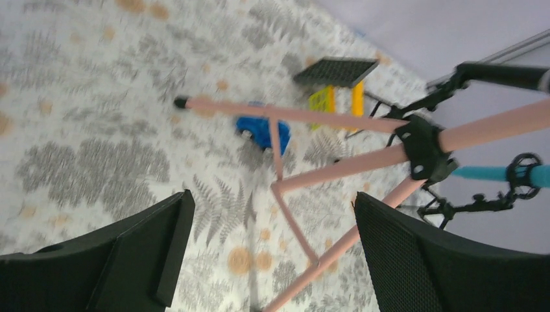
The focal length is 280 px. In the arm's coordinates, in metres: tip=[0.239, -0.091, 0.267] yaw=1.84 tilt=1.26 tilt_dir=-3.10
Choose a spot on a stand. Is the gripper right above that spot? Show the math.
Stand: pixel (522, 120)
Going straight down, the gripper lands at: (156, 225)
Gap right in the image ≈ 0.159 m
Gap up in the image ≈ 0.058 m
Image right, in the arm's axes = (cos(yaw), sin(yaw)) = (cos(1.84), sin(1.84)) = (-0.266, 0.964)
Image up, in the arm's axes = (-sin(yaw), cos(yaw)) = (-0.964, -0.266)
Move = gap right × image right + gap up × image up = 0.159 × (-0.266, 0.964) + 0.058 × (-0.964, -0.266) = (-0.098, 0.138) m
New position = tip + move = (0.239, -0.091) + (-0.098, 0.138) = (0.141, 0.047) m
Length of the move = √((-0.098)² + 0.138²) = 0.169 m
Lined up (within 0.02 m)? 0.169 ≥ 0.02, so no
